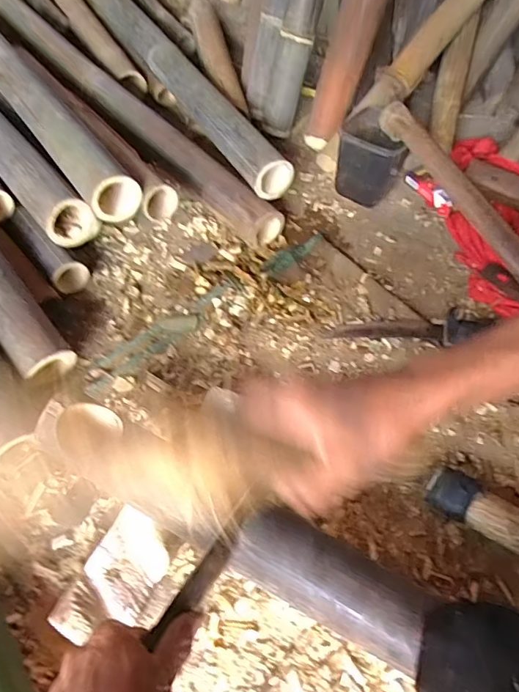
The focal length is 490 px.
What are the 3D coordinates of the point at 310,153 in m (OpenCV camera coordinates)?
(0.099, -0.376, 0.946)

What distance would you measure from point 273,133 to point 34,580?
0.864 m

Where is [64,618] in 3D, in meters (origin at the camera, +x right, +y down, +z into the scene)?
(-0.182, 0.253, 0.455)

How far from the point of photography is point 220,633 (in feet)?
1.624

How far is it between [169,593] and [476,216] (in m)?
0.640

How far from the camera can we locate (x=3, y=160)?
2.428 feet

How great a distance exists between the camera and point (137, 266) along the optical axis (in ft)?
2.621

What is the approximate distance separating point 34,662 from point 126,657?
20.7cm

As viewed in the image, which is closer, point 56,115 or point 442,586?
point 442,586

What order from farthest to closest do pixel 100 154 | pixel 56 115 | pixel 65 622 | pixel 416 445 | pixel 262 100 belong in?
1. pixel 262 100
2. pixel 56 115
3. pixel 100 154
4. pixel 65 622
5. pixel 416 445

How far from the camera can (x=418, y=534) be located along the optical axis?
21.82 inches

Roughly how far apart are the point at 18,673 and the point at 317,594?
28.8 centimetres

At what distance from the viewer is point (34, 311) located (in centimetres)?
64.1

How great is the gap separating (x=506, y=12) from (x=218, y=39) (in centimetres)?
59.7

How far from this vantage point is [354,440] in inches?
13.83

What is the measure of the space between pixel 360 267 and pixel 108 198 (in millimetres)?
401

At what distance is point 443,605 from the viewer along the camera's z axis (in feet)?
1.447

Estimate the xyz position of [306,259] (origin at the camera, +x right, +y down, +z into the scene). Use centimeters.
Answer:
(7.7, -14.1, 79.1)

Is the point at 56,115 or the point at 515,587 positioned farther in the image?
the point at 56,115

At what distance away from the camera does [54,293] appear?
28.47 inches

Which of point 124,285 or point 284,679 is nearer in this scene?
point 284,679

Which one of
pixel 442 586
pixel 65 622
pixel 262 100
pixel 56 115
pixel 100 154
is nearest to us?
pixel 65 622

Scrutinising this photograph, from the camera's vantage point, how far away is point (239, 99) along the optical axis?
964 millimetres
